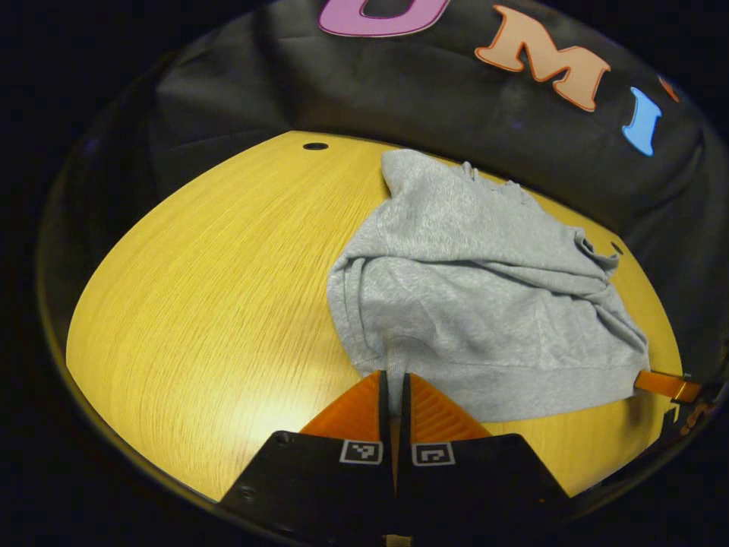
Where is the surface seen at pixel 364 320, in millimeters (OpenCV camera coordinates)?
(-1, 37, 166)

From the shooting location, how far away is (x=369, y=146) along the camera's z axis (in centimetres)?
47.1

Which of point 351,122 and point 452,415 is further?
point 351,122

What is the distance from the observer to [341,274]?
188mm

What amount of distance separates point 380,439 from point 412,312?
10.5 centimetres

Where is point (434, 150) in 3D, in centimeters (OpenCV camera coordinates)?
(15.3, -33.2, 48.6)

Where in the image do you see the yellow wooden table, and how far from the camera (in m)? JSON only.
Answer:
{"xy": [217, 289], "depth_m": 0.184}

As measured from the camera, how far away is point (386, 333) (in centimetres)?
15.7

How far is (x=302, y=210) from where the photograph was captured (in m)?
0.27

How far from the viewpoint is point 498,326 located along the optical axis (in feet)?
0.56

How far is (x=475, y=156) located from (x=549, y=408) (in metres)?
0.57

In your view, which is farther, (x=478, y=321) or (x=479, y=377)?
(x=478, y=321)

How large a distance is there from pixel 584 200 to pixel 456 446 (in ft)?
2.42

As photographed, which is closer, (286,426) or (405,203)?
(286,426)

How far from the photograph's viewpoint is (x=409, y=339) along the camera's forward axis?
15.4 centimetres

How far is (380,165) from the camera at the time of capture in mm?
399

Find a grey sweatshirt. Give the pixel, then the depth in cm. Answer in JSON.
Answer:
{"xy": [474, 304], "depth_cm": 17.9}

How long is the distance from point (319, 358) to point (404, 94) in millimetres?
570

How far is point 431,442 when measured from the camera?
0.230 ft
